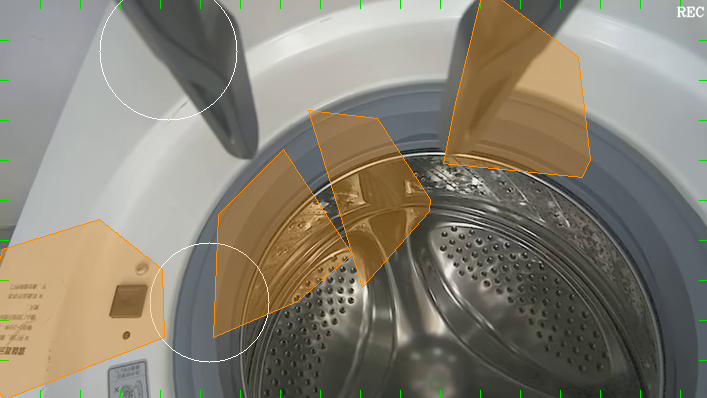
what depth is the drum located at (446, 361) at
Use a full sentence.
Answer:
The drum located at (446, 361) is at a depth of 62.6 cm.
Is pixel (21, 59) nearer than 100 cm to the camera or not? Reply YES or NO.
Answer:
YES
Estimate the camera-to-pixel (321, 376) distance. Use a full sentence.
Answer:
Pixel (321, 376) lies at roughly 62.2 cm from the camera.
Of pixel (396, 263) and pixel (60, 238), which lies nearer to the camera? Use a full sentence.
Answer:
Depth-wise, of pixel (396, 263) and pixel (60, 238), the nearer is pixel (60, 238).
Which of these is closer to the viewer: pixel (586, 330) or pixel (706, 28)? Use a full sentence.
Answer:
Of pixel (586, 330) and pixel (706, 28), nearest the camera position is pixel (706, 28).
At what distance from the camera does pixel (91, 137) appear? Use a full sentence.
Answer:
The camera is separated from pixel (91, 137) by 36.4 cm.
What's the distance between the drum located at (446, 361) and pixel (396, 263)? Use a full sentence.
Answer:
Between the drum located at (446, 361) and pixel (396, 263), the distance is 15.1 cm.
